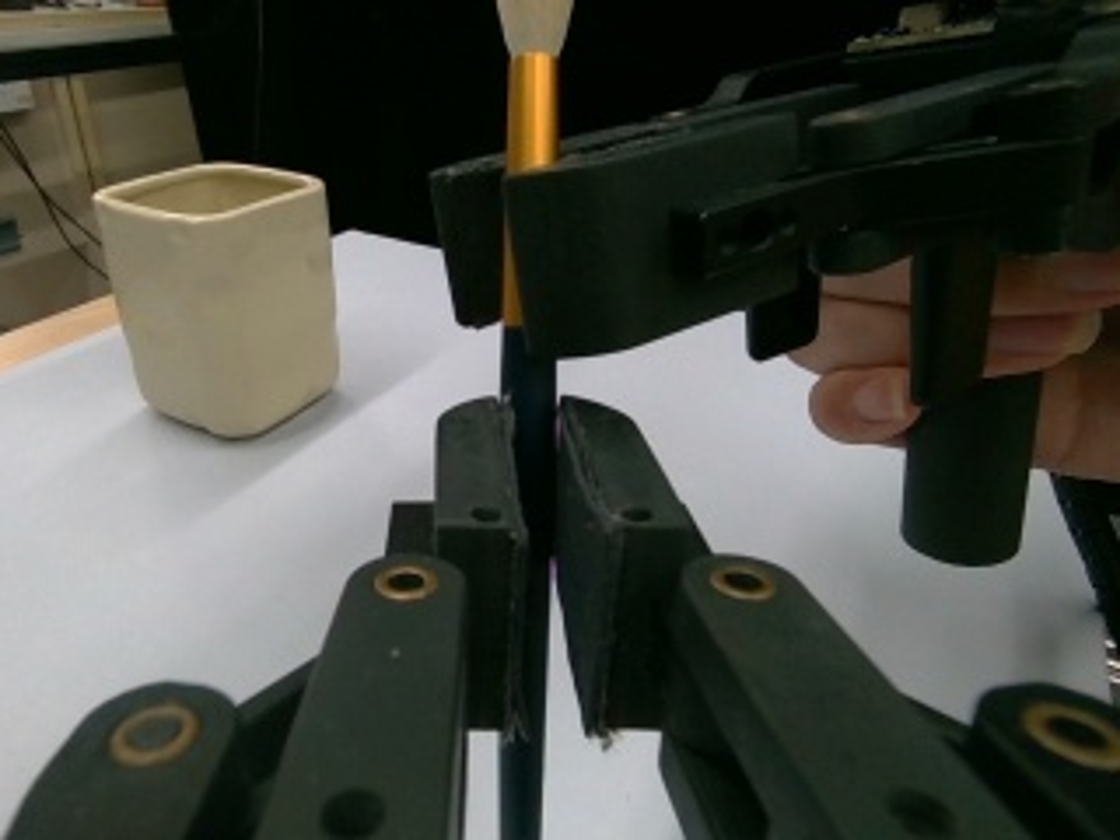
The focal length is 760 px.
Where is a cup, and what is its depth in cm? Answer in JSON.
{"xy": [218, 239], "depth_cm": 30.0}
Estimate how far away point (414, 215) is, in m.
1.231
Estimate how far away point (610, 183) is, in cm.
8.7
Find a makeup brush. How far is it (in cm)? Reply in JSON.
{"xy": [530, 96], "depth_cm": 10.2}
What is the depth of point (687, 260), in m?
0.096
